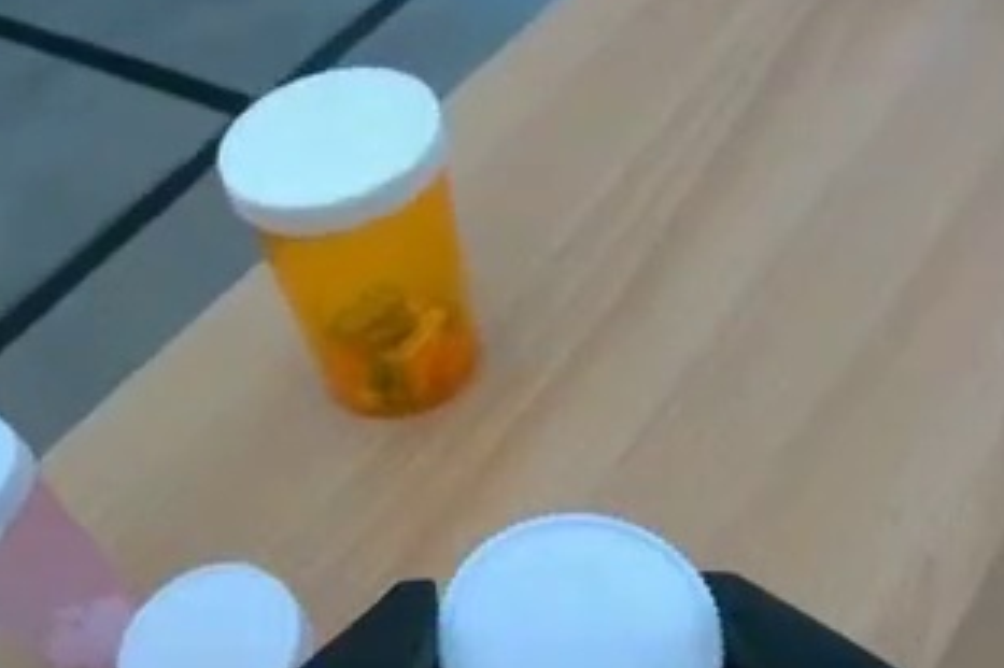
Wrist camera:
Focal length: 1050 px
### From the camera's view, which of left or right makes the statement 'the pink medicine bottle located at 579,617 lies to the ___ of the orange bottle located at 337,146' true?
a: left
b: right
b

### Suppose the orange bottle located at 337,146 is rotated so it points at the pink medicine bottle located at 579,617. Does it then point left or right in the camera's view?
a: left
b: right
b

